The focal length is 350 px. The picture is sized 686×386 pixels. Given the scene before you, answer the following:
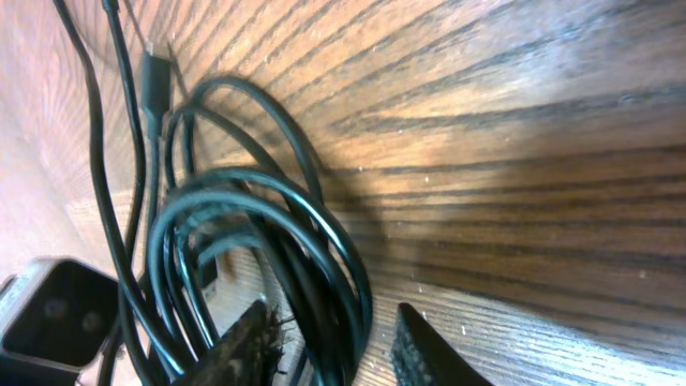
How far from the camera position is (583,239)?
0.071 metres

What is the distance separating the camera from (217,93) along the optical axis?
0.464 feet

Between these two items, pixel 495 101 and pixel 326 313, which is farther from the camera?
pixel 326 313

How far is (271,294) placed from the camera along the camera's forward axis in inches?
6.80

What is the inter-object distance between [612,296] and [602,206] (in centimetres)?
2.0

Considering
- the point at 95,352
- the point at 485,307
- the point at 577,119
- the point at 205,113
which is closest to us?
the point at 577,119

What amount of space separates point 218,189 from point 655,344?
0.403ft

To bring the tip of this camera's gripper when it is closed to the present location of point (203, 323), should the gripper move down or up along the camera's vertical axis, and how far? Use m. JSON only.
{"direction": "down", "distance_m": 0.025}

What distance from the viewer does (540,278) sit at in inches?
3.14

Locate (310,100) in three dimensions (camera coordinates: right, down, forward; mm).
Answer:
(-9, -28, 107)

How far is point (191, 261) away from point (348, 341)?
0.088 metres

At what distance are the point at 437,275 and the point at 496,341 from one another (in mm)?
23

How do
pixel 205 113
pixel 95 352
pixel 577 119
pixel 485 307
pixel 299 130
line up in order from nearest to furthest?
pixel 577 119 → pixel 485 307 → pixel 299 130 → pixel 205 113 → pixel 95 352

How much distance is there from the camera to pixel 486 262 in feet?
0.289

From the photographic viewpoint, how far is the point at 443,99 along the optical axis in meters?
0.079

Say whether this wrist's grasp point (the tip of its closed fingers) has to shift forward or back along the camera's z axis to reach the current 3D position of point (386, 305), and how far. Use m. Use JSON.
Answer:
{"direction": "forward", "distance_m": 0.026}

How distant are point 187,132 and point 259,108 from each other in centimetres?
6.2

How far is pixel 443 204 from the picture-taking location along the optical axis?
0.295 ft

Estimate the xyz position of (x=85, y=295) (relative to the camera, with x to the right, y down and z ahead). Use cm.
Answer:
(-12.5, 5.1, 16.8)

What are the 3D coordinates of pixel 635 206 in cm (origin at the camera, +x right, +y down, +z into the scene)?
(5.4, 0.3, 6.3)

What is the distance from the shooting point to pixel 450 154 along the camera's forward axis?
3.26 inches

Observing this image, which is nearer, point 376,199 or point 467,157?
point 467,157

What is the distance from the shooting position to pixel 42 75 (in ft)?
1.131

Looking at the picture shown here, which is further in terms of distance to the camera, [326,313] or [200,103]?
[200,103]

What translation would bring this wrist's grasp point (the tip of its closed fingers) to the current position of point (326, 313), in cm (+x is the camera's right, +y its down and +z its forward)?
(-0.4, 0.4, 1.6)

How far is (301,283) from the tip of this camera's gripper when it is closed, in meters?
0.022

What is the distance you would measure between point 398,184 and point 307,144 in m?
0.036
